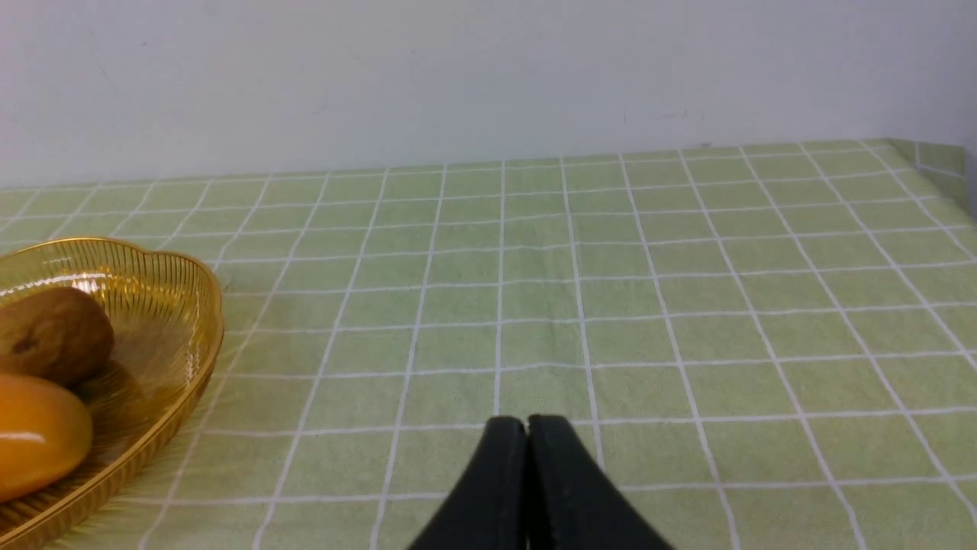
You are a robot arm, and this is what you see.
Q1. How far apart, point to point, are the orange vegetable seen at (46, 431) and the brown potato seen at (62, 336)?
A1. It's about 6.8 cm.

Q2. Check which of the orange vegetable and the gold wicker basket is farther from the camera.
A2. That's the gold wicker basket.

